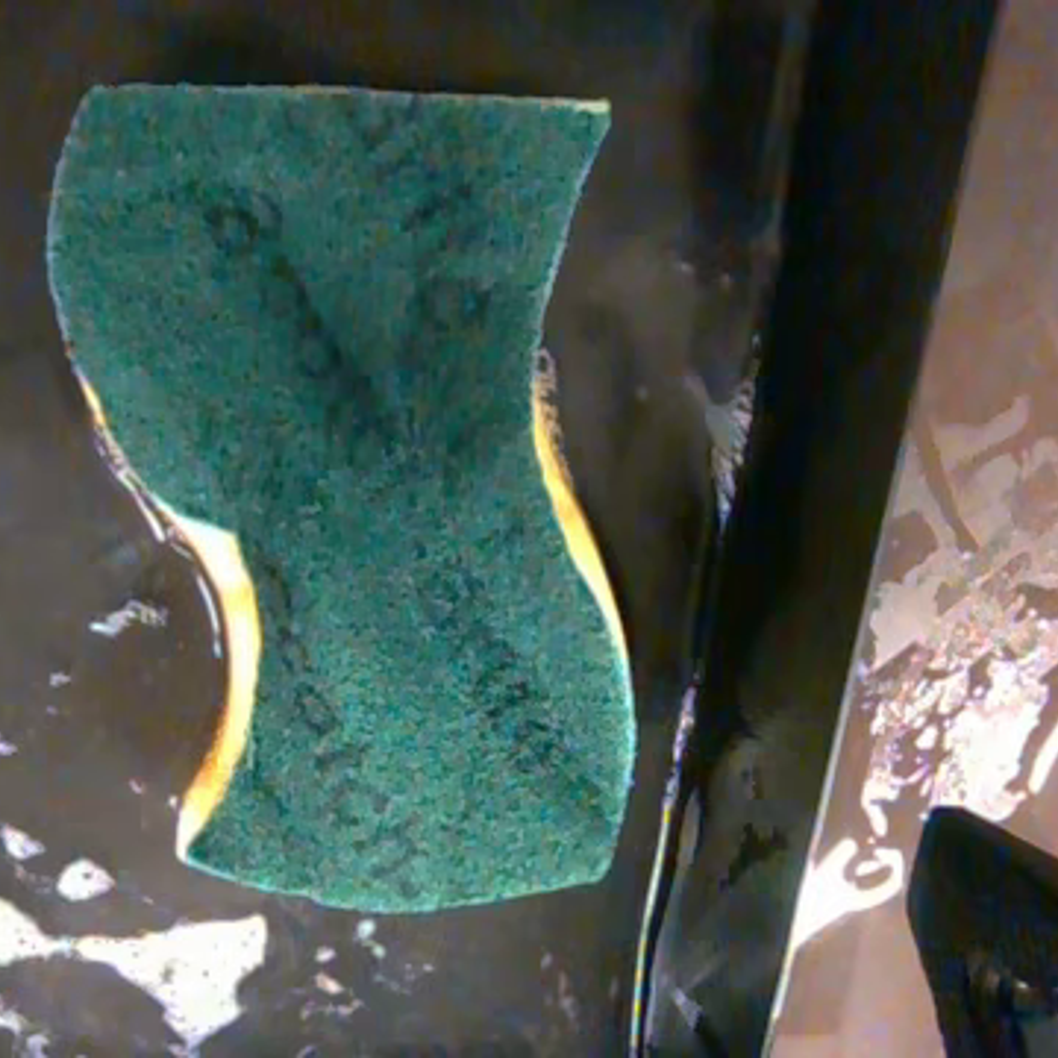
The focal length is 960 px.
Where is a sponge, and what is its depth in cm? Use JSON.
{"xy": [307, 233], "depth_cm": 12.0}
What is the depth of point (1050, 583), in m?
0.181
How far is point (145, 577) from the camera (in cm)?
15.6
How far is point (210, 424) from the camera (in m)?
0.124
